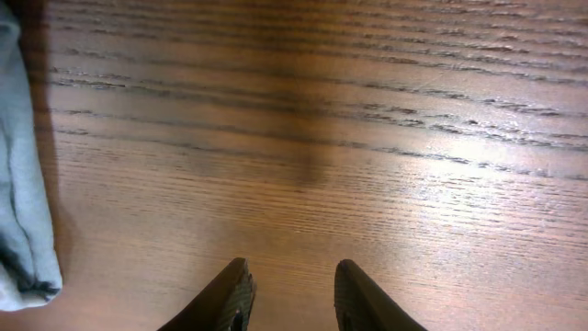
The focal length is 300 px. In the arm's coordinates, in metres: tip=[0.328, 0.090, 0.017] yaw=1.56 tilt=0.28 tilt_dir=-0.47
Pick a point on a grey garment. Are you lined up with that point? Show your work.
Grey garment: at (31, 284)
Spot straight below the gripper: (300, 210)
Offset right in the picture ≈ -0.156 m
Offset up in the picture ≈ -0.078 m
Picture right, in the arm's axes = (cos(yaw), sin(yaw)) = (cos(1.56), sin(1.56)) = (0.011, 1.000)
Picture up, in the arm's axes = (-sin(yaw), cos(yaw)) = (-1.000, 0.011)
Move = offset right * picture right + offset up * picture up = -0.156 * (0.011, 1.000) + (-0.078) * (-1.000, 0.011) = (0.076, -0.157) m
Goal = tip + move = (0.328, 0.090) + (0.076, -0.157) = (0.404, -0.067) m
Distance to move = sqrt(0.076^2 + (-0.157)^2) = 0.174 m
Lined up (within 0.02 m)? 0.174 >= 0.02, so no
